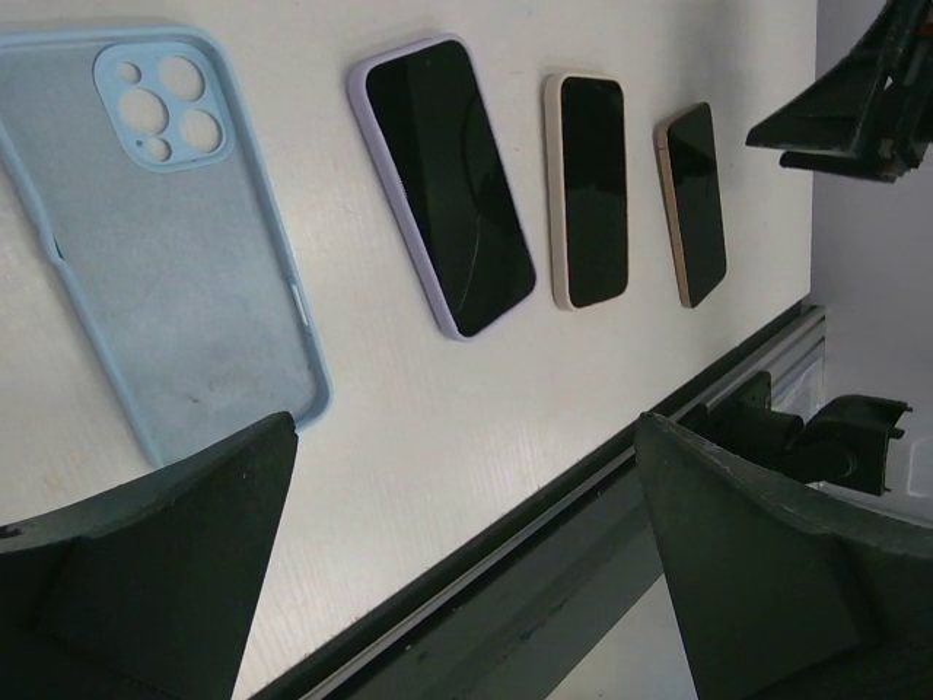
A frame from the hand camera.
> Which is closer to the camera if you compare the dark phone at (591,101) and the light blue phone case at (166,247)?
the light blue phone case
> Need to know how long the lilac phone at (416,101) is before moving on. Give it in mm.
around 145 mm
